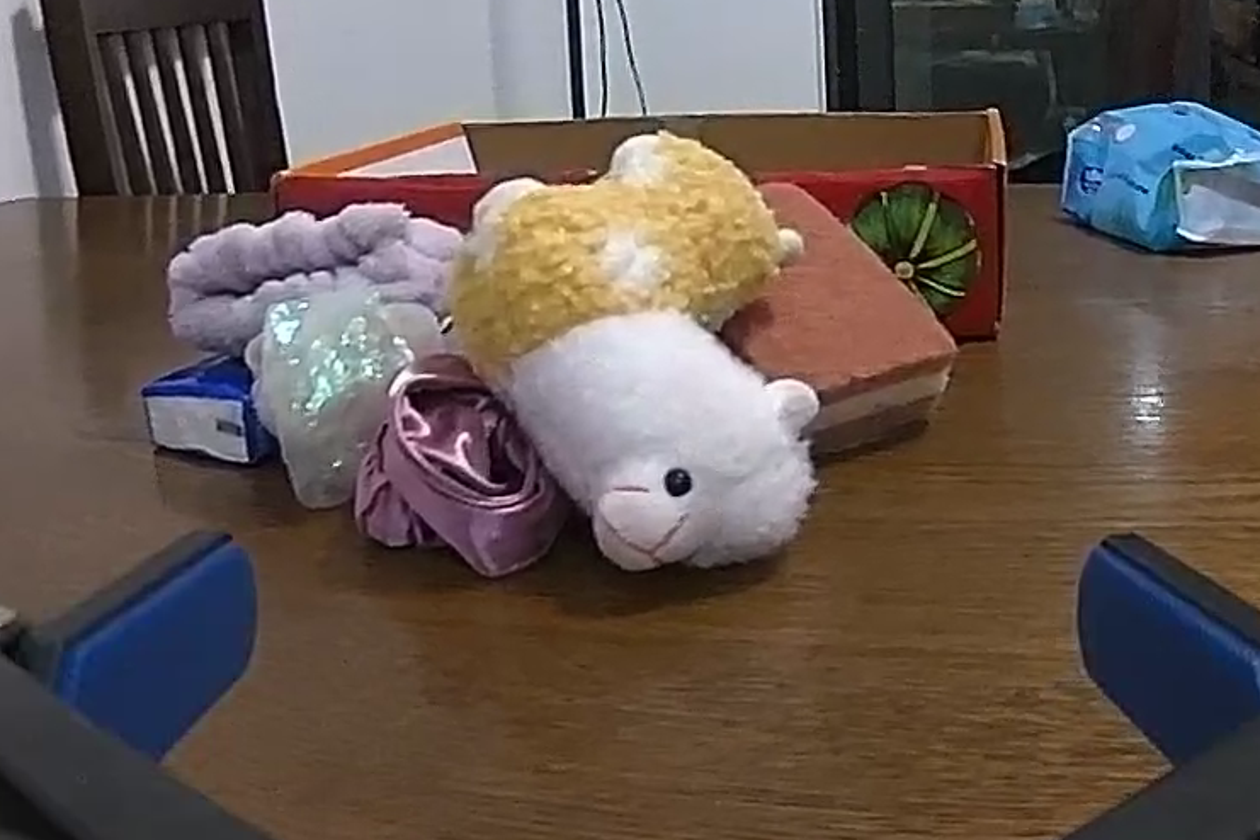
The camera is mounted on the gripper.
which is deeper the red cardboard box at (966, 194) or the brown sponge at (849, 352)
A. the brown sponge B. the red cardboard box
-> B. the red cardboard box
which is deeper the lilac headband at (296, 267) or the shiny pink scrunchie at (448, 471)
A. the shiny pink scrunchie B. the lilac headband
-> B. the lilac headband
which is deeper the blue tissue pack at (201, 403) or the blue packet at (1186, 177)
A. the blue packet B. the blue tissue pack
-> A. the blue packet
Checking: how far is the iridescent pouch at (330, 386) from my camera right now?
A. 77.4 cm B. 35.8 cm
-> B. 35.8 cm
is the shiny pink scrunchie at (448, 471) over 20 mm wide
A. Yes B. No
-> A. Yes
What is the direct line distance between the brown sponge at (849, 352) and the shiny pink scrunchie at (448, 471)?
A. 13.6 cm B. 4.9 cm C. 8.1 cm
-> A. 13.6 cm
